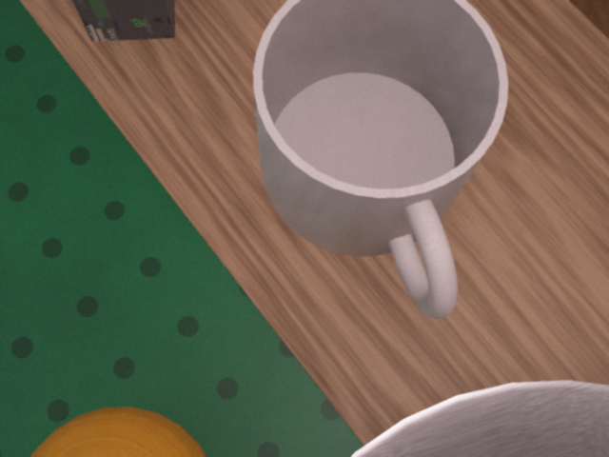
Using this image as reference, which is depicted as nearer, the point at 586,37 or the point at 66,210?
the point at 66,210

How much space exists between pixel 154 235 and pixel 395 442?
0.130 m

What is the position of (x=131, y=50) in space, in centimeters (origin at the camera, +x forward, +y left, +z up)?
(34.0, 7.8, 8.0)

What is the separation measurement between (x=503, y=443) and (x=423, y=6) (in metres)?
0.165

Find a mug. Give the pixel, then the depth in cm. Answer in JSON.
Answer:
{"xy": [378, 127], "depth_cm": 32.7}

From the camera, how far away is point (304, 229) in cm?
30.4

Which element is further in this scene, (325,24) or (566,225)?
(566,225)

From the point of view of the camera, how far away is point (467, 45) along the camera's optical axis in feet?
0.903

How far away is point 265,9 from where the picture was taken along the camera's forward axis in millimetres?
347

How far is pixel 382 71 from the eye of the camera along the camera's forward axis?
0.332 meters

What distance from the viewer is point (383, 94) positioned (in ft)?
1.089

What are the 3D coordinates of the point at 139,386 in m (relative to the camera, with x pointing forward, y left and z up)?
(0.300, 0.066, -0.063)

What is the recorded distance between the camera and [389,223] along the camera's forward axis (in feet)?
0.886

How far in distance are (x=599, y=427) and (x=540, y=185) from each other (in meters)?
0.104

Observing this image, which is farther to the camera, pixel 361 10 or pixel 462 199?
pixel 462 199

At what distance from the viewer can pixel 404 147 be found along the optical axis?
325 millimetres

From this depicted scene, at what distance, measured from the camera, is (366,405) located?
0.297 metres
